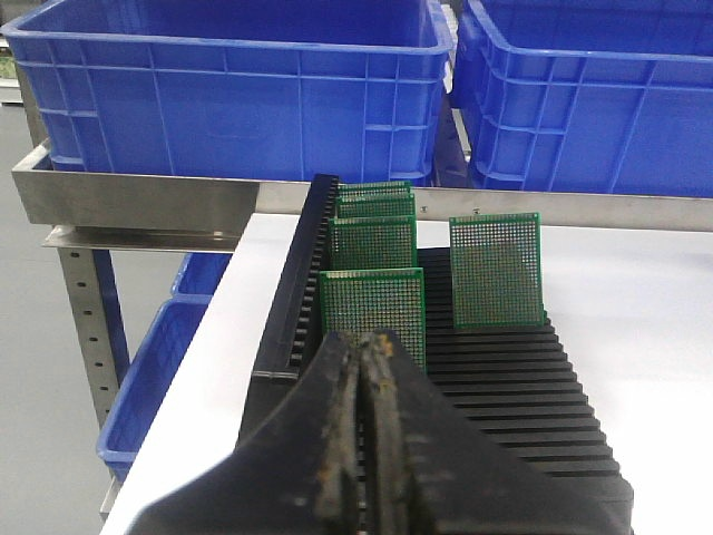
proximity winner the point at x=587, y=411 vs the point at x=85, y=243:
the point at x=587, y=411
Distance (the point at x=85, y=243, the point at x=587, y=411):
0.561 m
the point at x=402, y=70 observed depth:
0.512 m
Euclidean the point at x=402, y=70–the point at x=65, y=214:
0.396 m
camera-nearest of the point at x=472, y=101 and the point at x=38, y=485:
the point at x=472, y=101
estimated depth of the point at x=65, y=214:
0.603 m
